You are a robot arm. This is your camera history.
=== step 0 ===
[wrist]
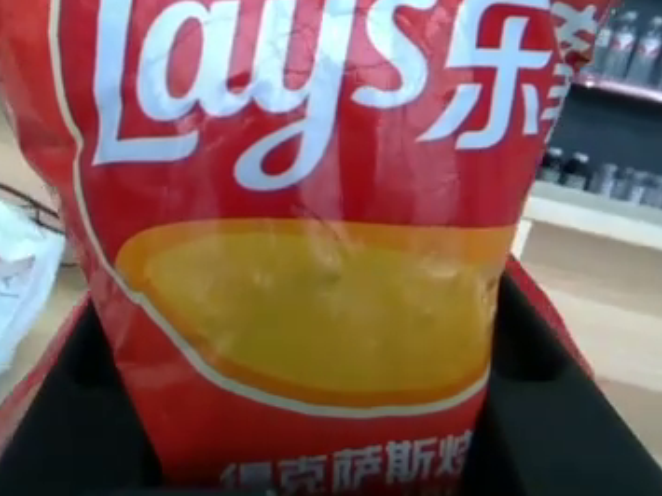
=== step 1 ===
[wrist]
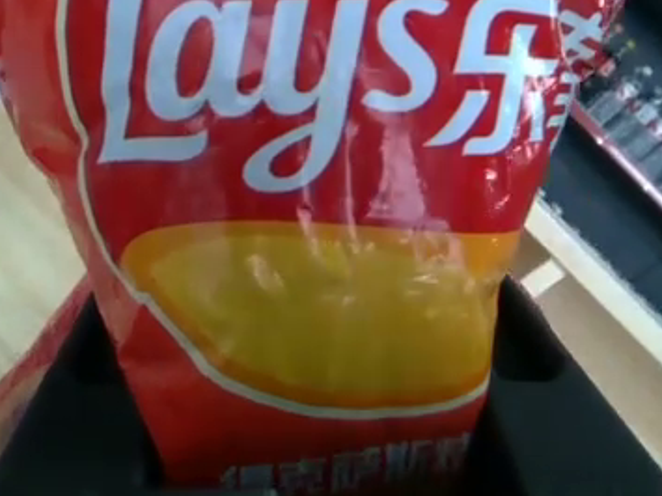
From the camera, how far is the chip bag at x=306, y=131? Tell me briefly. Roughly 0.061 meters.
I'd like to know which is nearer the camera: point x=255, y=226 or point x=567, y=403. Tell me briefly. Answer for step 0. Point x=255, y=226, I think.
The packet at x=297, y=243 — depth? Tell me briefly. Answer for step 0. 0.065 meters or so.
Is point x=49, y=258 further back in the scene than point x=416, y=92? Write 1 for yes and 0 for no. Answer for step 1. 1
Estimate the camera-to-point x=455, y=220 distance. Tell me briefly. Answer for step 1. 0.068 meters, roughly.
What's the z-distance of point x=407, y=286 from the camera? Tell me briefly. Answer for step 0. Somewhere near 0.069 meters.
